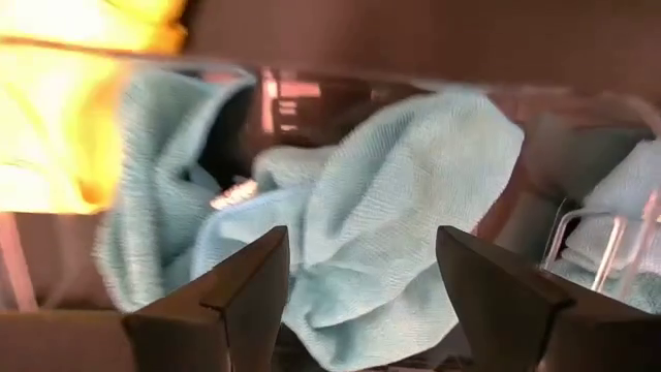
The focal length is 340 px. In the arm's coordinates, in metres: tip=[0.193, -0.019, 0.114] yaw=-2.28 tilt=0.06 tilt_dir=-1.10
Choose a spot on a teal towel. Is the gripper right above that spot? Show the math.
Teal towel: pixel (392, 217)
Where the gripper would land: (352, 198)
Error right in the picture ≈ 0.019 m
Error up in the picture ≈ -0.009 m
Picture right, in the arm's axes = (cos(yaw), sin(yaw)) = (cos(-2.28), sin(-2.28)) = (-0.651, -0.759)
Picture up, in the arm's axes = (-sin(yaw), cos(yaw)) = (0.759, -0.651)
Move = error right * picture right + error up * picture up = 0.019 * (-0.651, -0.759) + (-0.009) * (0.759, -0.651) = (-0.019, -0.009) m
Goal = tip + move = (0.193, -0.019) + (-0.019, -0.009) = (0.174, -0.028) m
Distance to move = sqrt((-0.019)^2 + (-0.009)^2) = 0.021 m
Lined up (within 0.02 m)? 0.021 >= 0.02, so no
